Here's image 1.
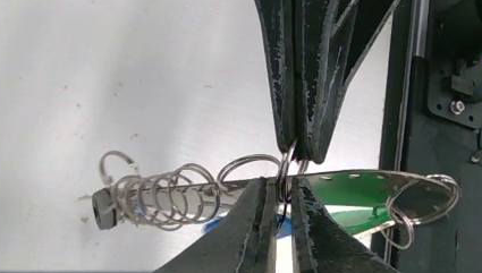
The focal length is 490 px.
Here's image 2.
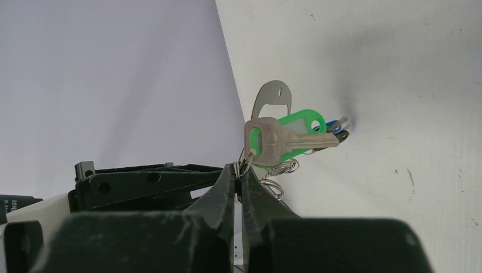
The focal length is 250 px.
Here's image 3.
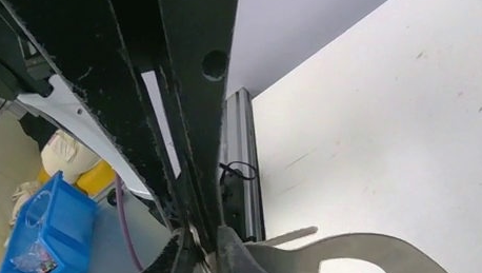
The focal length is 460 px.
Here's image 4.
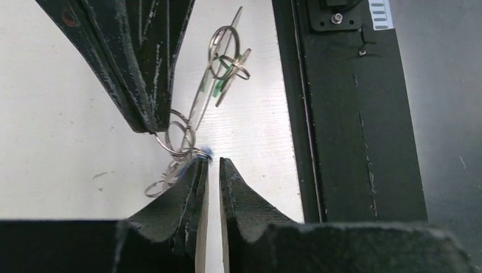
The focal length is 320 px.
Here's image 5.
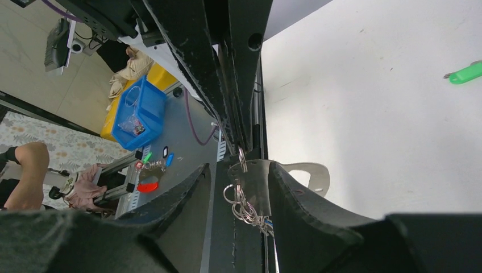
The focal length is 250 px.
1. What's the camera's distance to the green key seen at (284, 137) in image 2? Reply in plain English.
Maybe 0.146 meters.
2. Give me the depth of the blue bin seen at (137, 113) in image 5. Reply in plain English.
0.805 meters from the camera.
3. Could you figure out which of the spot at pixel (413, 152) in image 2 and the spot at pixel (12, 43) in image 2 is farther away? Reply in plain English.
The spot at pixel (12, 43) in image 2 is the more distant one.
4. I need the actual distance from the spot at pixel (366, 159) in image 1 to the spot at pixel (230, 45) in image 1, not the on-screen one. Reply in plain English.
It comes to 0.160 meters.
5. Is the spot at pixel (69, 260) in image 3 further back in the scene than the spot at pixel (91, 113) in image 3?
yes
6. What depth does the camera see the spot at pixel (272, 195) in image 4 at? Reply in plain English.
Roughly 0.387 meters.
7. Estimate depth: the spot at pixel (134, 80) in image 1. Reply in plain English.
It's 0.402 meters away.
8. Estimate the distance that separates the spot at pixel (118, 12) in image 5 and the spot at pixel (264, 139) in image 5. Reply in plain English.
0.363 meters or so.
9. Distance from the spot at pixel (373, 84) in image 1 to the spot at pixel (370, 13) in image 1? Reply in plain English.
Best guess: 0.318 meters.
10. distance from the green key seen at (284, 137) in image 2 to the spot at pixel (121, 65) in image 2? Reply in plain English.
It comes to 0.696 meters.
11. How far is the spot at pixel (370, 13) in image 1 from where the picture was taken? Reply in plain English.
Around 0.161 meters.
